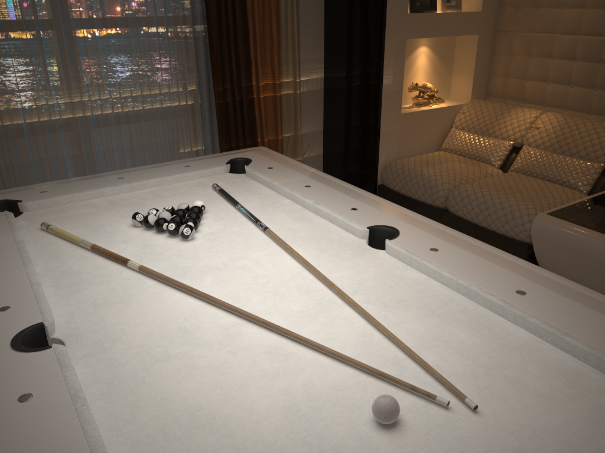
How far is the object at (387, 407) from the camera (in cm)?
106.6
